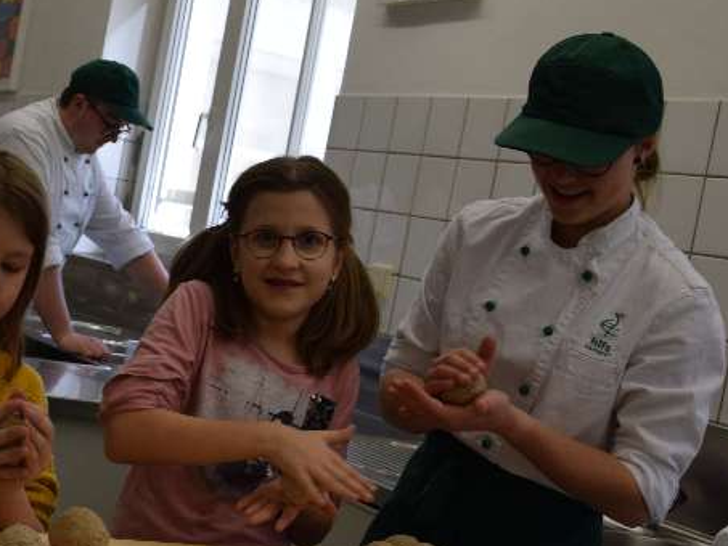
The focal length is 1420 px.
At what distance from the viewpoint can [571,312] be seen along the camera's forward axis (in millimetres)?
1652

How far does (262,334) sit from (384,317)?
3.94ft

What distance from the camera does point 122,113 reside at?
3121 millimetres

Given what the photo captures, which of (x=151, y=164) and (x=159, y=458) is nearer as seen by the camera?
(x=159, y=458)

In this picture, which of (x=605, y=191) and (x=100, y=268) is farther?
(x=100, y=268)

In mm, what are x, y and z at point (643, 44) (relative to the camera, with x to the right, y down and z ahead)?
(469, -390, 2524)

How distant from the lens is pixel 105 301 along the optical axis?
4174 mm

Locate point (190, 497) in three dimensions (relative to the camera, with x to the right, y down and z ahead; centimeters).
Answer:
(-20, 26, 164)

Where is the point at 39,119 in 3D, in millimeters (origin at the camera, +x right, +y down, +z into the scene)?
(-753, -359, 3242)

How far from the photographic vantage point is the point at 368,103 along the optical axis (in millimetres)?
3116

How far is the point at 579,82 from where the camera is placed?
1531 millimetres

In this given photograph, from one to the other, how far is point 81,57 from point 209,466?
10.5 ft

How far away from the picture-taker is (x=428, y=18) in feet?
9.89

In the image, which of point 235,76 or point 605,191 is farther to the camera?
point 235,76

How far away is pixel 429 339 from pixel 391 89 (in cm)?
134

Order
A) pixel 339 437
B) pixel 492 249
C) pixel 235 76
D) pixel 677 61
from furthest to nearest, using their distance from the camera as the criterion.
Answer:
pixel 235 76
pixel 677 61
pixel 492 249
pixel 339 437

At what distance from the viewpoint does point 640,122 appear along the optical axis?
155 centimetres

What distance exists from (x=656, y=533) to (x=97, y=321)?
234cm

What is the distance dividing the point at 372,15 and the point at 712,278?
1.19 meters

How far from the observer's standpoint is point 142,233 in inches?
140

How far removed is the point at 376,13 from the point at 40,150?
81 cm

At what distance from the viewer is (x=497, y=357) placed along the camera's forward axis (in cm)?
171

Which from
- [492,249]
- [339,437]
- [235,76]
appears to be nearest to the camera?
[339,437]
